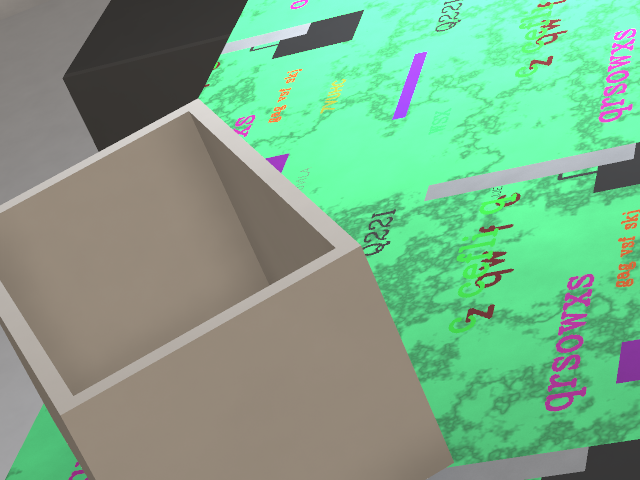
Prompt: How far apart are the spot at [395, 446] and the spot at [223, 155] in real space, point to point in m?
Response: 0.26

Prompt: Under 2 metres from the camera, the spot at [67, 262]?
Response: yes

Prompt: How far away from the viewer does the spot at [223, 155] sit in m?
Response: 1.36

